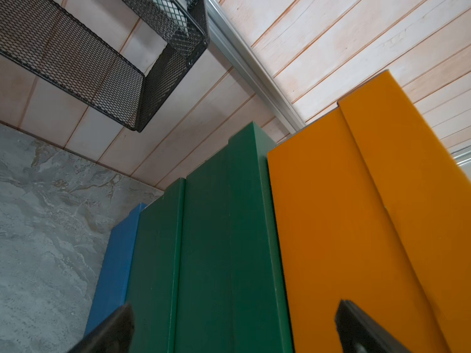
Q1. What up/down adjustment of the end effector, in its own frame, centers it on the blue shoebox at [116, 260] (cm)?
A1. down: 16.9cm

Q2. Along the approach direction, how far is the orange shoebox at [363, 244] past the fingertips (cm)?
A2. 3.9cm

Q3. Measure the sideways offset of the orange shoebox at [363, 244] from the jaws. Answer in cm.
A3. right: 7.8cm

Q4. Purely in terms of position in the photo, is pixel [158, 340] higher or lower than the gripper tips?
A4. lower

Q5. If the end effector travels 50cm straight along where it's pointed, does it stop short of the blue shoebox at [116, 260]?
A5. nope

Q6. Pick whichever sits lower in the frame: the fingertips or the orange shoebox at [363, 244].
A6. the fingertips

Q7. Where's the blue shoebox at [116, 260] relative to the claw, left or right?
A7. left

